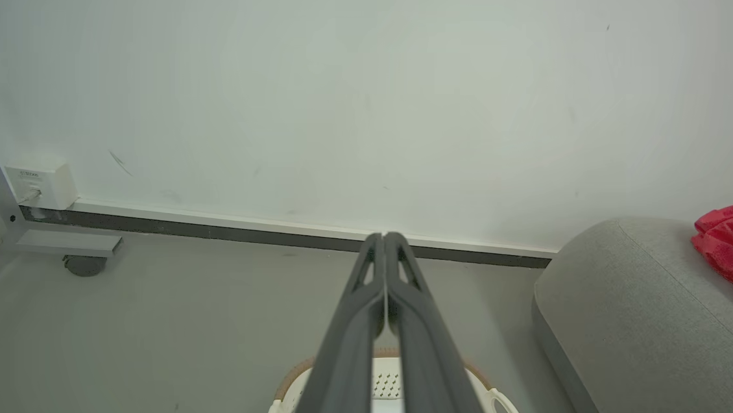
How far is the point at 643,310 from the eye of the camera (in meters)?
0.430

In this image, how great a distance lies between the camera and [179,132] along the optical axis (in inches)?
24.50

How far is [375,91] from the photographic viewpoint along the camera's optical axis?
607 millimetres

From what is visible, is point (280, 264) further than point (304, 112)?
Yes

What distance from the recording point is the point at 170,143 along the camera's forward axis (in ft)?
2.079

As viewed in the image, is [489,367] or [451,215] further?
[451,215]

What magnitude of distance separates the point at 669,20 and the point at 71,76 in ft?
3.604

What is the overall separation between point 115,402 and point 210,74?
54.9 cm

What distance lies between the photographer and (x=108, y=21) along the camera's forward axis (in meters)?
0.513

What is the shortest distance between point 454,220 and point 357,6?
515mm

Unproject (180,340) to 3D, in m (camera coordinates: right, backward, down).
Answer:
(-0.329, -0.553, 0.237)

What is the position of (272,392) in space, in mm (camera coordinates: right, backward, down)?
(-156, -512, 307)

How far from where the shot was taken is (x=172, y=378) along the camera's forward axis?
49.9 cm

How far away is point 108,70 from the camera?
21.76 inches

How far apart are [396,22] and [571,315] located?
601 millimetres

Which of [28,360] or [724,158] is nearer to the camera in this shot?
[28,360]

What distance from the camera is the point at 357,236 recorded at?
2.585 ft

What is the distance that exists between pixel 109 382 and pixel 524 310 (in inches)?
33.41

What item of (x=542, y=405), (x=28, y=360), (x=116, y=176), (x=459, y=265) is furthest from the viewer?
(x=459, y=265)

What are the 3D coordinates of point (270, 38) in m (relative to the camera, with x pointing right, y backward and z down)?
(-0.162, -0.546, -0.285)

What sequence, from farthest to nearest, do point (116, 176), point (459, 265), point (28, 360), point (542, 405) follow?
point (459, 265), point (116, 176), point (542, 405), point (28, 360)

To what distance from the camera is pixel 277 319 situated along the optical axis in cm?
62.7

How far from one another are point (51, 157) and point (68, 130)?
7.8 cm
